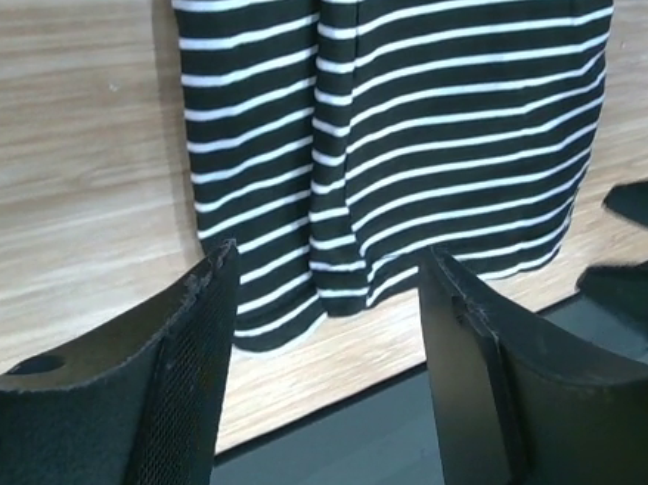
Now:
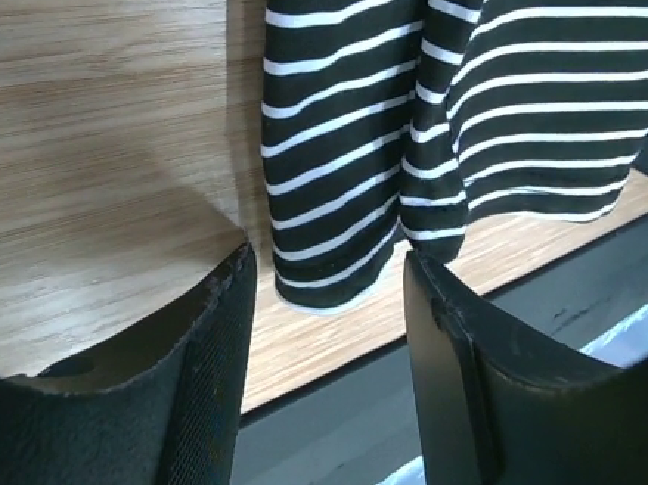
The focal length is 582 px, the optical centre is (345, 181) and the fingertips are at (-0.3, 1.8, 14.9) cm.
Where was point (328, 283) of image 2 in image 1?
[260, 332]
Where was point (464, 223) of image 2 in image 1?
[365, 284]
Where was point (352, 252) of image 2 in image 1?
[277, 308]
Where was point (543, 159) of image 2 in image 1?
[440, 219]
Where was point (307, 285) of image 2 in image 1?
[244, 335]
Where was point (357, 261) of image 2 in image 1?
[285, 315]
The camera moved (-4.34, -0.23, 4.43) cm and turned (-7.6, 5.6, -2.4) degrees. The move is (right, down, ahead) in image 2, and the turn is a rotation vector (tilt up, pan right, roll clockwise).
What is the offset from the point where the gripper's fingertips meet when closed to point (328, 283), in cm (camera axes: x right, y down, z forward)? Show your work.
Same point in image 1: (260, 332)
Lens distortion: small
With the camera's turn undone = (260, 332) rotated by (7.6, -5.6, 2.4) degrees = (199, 249)
Shift in x = 199 - 328 = -129 px
Pixels from centre = 199 - 345 = -146 px
Depth = (focal length * move right - pixels from centre * move ahead) / shift = (582 * (-4.34) - (-146) * 4.43) / (-129) = (-2525.88 - (-646.78)) / (-129) = -1879.1 / (-129) = 14.6 cm
Right of the camera = (x - centre x) * depth / focal length = (328 - 345) * 14.6 / 582 = -0.4 cm
Down from the camera = (y - centre y) * depth / focal length = (283 - 181) * 14.6 / 582 = 2.6 cm
From the fingertips = (right, down, depth) - fingertips = (-0.4, 2.6, 14.6) - (-0.3, 1.8, 14.9) = (-0.1, 0.8, -0.3) cm
Would closing now pinch that exact spot? yes
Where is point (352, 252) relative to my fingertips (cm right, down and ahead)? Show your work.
Same point in image 1: (277, 308)
Lens distortion: small
With the camera's turn undone = (277, 308) rotated by (7.6, -5.6, 2.4) degrees = (217, 226)
Shift in x = 217 - 352 = -135 px
Pixels from centre = 217 - 345 = -128 px
Depth = (focal length * move right - pixels from centre * move ahead) / shift = (582 * (-4.34) - (-128) * 4.43) / (-135) = (-2525.88 - (-567.04)) / (-135) = -1958.84 / (-135) = 14.5 cm
Right of the camera = (x - centre x) * depth / focal length = (352 - 345) * 14.5 / 582 = 0.2 cm
Down from the camera = (y - centre y) * depth / focal length = (252 - 181) * 14.5 / 582 = 1.8 cm
From the fingertips = (right, down, depth) - fingertips = (0.2, 1.8, 14.5) - (-0.3, 1.8, 14.9) = (0.5, 0.0, -0.4) cm
Would closing now pinch that exact spot? yes
